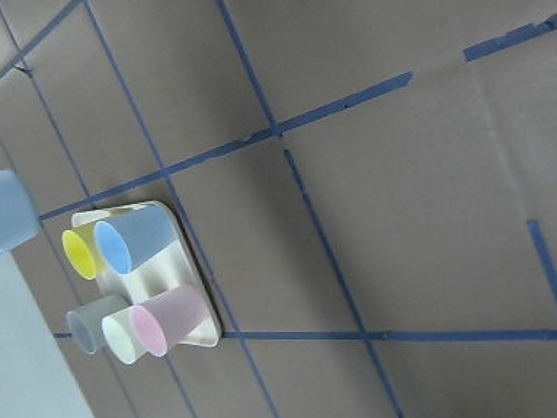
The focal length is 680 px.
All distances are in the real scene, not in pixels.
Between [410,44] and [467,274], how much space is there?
0.671 feet

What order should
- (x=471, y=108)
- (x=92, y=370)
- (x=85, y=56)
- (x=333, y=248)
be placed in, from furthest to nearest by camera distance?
(x=92, y=370) → (x=85, y=56) → (x=333, y=248) → (x=471, y=108)

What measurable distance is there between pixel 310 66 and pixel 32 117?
24.76 inches

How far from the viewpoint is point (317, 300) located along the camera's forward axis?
0.76 metres

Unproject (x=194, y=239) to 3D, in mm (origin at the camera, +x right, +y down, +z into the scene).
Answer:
(-110, 40, 891)

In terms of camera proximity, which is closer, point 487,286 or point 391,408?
point 487,286

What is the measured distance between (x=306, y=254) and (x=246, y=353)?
0.24m

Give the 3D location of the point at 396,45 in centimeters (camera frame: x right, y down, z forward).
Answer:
(9.5, -13.2, 54.1)

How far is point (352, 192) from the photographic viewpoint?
0.64 m

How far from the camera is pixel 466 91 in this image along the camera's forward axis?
0.51 m

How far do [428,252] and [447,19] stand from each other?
0.692 feet

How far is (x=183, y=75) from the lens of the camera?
0.76m

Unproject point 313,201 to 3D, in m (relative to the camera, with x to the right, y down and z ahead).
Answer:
(0.036, -0.007, 0.692)

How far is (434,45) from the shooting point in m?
0.52

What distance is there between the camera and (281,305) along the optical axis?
31.87 inches

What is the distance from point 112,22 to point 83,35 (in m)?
0.08

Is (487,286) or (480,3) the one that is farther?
(487,286)

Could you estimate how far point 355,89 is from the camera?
589mm

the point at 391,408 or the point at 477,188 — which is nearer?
the point at 477,188

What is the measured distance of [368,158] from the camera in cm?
61.3

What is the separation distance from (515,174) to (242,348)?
514 mm

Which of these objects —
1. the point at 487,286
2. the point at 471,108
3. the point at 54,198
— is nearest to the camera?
the point at 471,108

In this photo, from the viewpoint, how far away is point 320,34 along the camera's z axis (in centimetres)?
59.2
